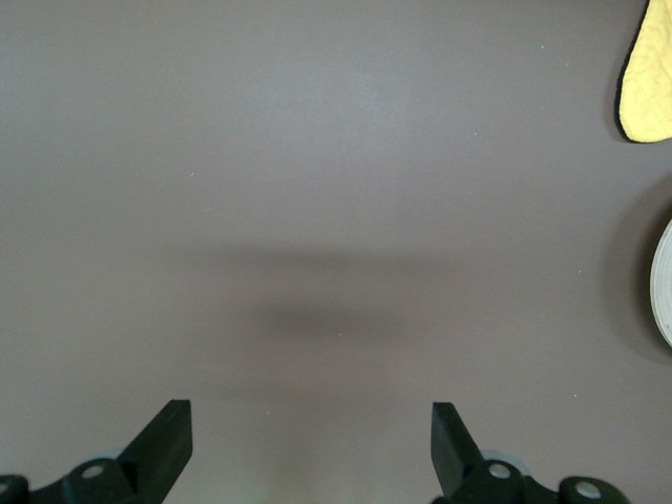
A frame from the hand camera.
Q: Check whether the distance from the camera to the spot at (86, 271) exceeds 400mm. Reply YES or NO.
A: YES.
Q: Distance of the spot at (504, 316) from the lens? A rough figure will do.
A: About 57cm.
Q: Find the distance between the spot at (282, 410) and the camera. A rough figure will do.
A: About 60cm.
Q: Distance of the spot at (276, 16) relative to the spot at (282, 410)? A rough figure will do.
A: About 53cm.
